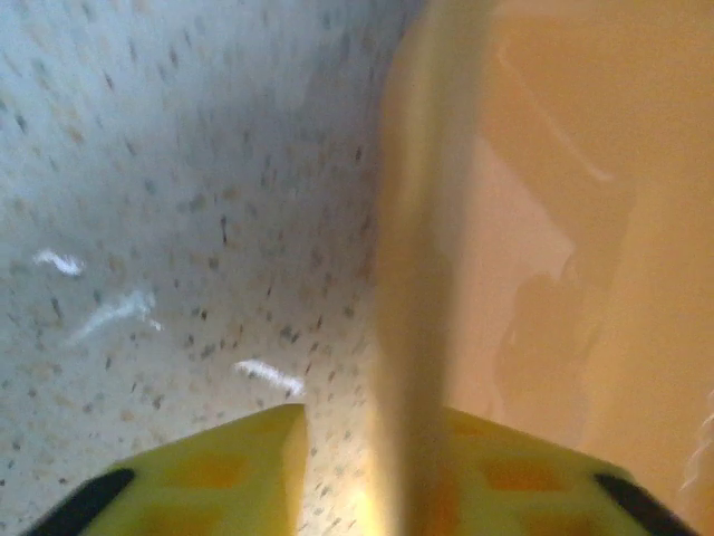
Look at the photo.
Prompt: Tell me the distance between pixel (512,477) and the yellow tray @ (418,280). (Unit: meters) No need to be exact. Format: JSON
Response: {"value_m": 0.07}

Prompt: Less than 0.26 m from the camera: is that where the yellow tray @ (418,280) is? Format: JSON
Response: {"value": true}

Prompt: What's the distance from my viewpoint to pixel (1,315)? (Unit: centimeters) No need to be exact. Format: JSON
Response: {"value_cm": 10}

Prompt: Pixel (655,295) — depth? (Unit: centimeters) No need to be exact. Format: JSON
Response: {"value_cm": 15}

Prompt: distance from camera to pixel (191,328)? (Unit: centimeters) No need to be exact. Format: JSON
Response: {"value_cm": 11}

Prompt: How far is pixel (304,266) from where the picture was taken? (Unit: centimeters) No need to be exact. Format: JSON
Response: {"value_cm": 12}

